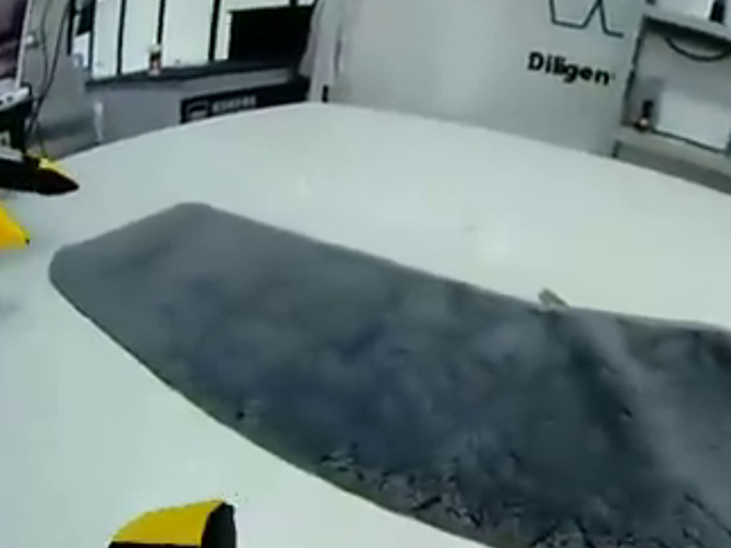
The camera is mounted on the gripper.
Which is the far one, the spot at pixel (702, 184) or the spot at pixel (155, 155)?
The spot at pixel (702, 184)
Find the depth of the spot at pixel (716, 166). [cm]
158.5 centimeters
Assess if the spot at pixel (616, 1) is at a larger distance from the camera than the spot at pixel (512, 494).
Yes
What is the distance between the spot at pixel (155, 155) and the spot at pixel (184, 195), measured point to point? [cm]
24.0 centimeters
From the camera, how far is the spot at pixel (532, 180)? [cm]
63.2 centimeters
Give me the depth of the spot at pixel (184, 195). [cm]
50.6 centimeters
